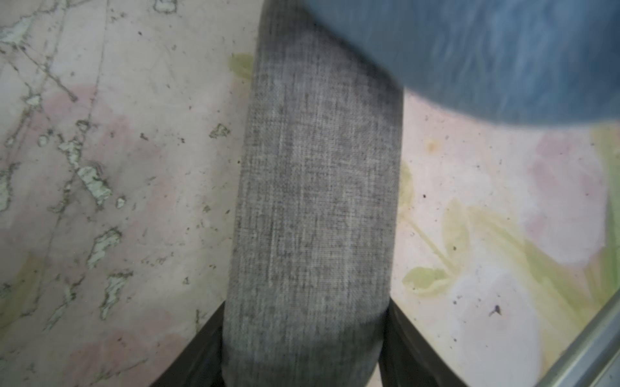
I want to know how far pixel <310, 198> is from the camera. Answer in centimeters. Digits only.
6.6

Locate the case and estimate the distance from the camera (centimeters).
<315, 200>, 6.7 centimeters

